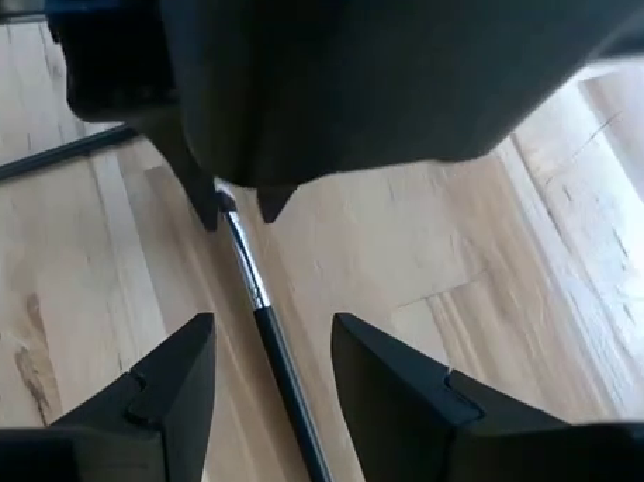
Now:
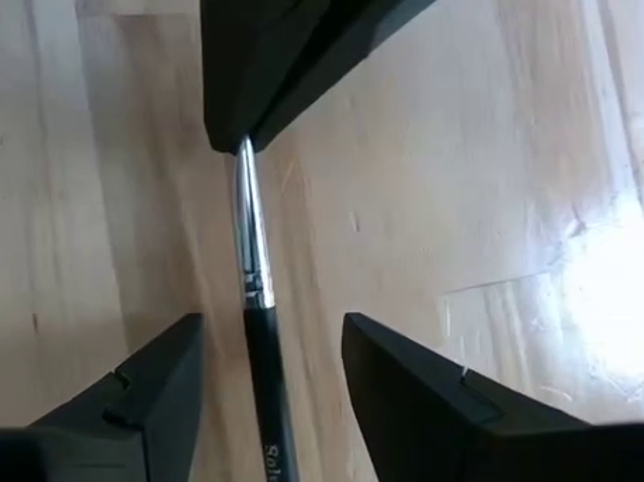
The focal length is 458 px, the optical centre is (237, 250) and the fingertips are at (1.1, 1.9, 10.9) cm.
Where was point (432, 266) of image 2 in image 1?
[382, 289]
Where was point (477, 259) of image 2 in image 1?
[417, 280]
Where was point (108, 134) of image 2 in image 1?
[148, 237]
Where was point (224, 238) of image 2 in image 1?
[228, 293]
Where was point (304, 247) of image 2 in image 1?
[285, 290]
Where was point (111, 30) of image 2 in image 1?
[142, 179]
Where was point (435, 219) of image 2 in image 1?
[379, 257]
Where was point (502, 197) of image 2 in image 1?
[431, 234]
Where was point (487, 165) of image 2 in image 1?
[414, 214]
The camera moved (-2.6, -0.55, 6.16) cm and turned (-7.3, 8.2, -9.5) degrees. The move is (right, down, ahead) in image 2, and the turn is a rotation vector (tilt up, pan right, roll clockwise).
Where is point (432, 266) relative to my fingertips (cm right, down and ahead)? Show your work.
Match in image 1: (382, 289)
Lens distortion: small
Corrected for the turn = (382, 289) rotated by (7.3, -8.2, 9.5) degrees = (309, 248)
Shift in x = 309 - 432 = -123 px
Pixels from centre = 309 - 237 = 72 px
Depth = (focal length * move right - pixels from centre * move ahead) / shift = (458 * (-2.6) - 72 * 6.16) / (-123) = (-1190.8 - 443.52) / (-123) = -1634.32 / (-123) = 13.3 cm
Right of the camera = (x - centre x) * depth / focal length = (432 - 237) * 13.3 / 458 = 5.7 cm
Down from the camera = (y - centre y) * depth / focal length = (266 - 250) * 13.3 / 458 = 0.5 cm
Offset = (right, down, depth) - fingertips = (5.7, 0.5, 13.3) - (1.1, 1.9, 10.9) = (4.6, -1.4, 2.4) cm
Would closing now pinch that exact spot? no
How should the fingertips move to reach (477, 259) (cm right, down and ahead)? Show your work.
Match in image 1: (417, 280)
Lens distortion: small
Corrected for the turn = (417, 280) rotated by (7.3, -8.2, 9.5) degrees = (342, 244)
Shift in x = 342 - 477 = -135 px
Pixels from centre = 342 - 237 = 105 px
Depth = (focal length * move right - pixels from centre * move ahead) / shift = (458 * (-2.6) - 105 * 6.16) / (-135) = (-1190.8 - 646.8) / (-135) = -1837.6 / (-135) = 13.6 cm
Right of the camera = (x - centre x) * depth / focal length = (477 - 237) * 13.6 / 458 = 7.1 cm
Down from the camera = (y - centre y) * depth / focal length = (259 - 250) * 13.6 / 458 = 0.3 cm
Offset = (right, down, depth) - fingertips = (7.1, 0.3, 13.6) - (1.1, 1.9, 10.9) = (6.0, -1.6, 2.7) cm
Would closing now pinch that exact spot? no
